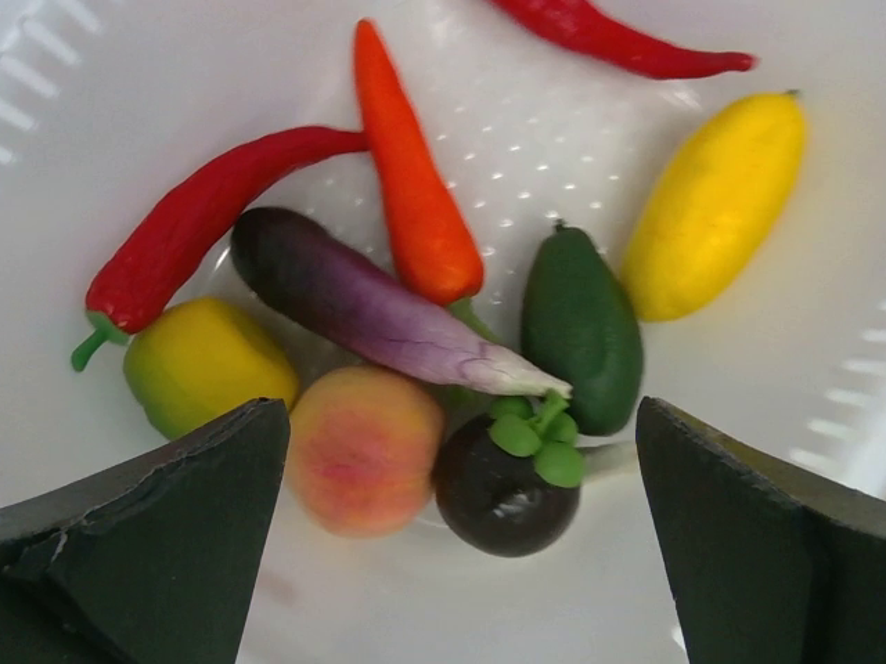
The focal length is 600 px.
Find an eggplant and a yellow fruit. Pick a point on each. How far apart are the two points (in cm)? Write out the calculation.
Eggplant: at (356, 296), depth ≈ 27.0 cm
Yellow fruit: at (708, 208), depth ≈ 26.9 cm
Difference across the image ≈ 16.4 cm
Depth difference = 27.0 - 26.9 = 0.1 cm
Total distance = √(difference across the image² + depth difference²) = √(16.4² + 0.1²) = 16.4 cm
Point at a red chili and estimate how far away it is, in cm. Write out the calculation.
Position in the image: (204, 208)
Opposite edges: (87, 316), (322, 126)
Size in pixels = √((322 - 87)² + (316 - 126)²) = 302 px
Real size ≈ 14.1 cm
Distance = focal length · real size / size in pixels = 600 · 14.1 / 302 = 28.0 cm
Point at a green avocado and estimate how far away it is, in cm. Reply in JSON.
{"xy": [582, 328], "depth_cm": 26.9}
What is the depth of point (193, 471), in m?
0.099
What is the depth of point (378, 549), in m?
0.305
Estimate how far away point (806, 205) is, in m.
0.259
